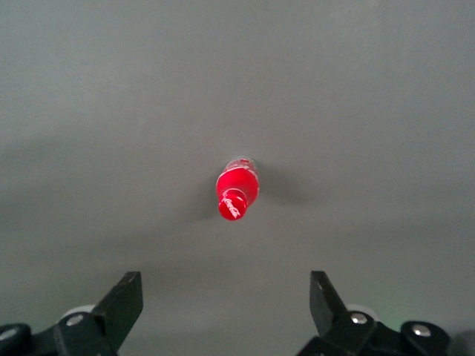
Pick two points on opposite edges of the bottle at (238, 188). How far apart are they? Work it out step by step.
Real size ≈ 5.1 cm
Opposite edges: (216, 188), (258, 188)
Size in the image = 258 - 216 = 42 px
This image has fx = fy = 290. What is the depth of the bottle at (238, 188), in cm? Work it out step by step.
Depth = focal length × real size / size in the image = 290 × 5.1 / 42 = 35.2 cm
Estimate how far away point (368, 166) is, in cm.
44.8
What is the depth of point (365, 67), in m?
0.419
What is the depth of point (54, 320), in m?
0.530
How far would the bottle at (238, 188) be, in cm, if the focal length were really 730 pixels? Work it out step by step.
Depth = focal length × real size / size in the image = 730 × 5.1 / 42 = 88.6 cm
